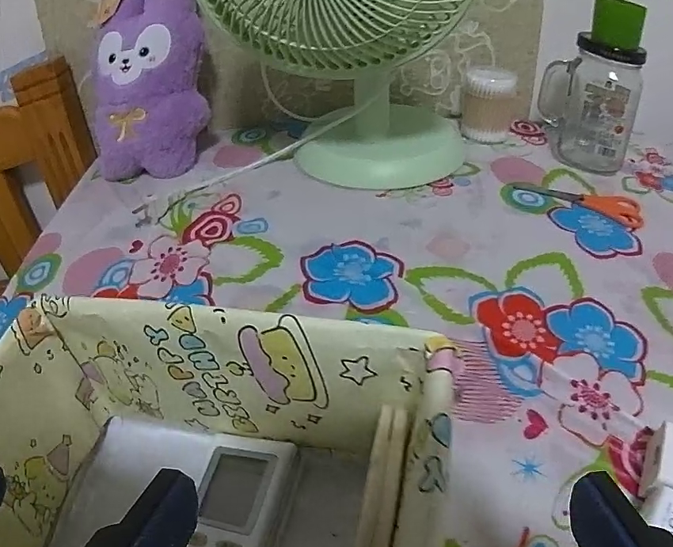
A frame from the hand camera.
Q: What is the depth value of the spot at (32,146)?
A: 53 centimetres
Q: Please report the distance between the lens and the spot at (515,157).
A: 48 centimetres
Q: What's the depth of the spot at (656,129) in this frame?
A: 56 centimetres
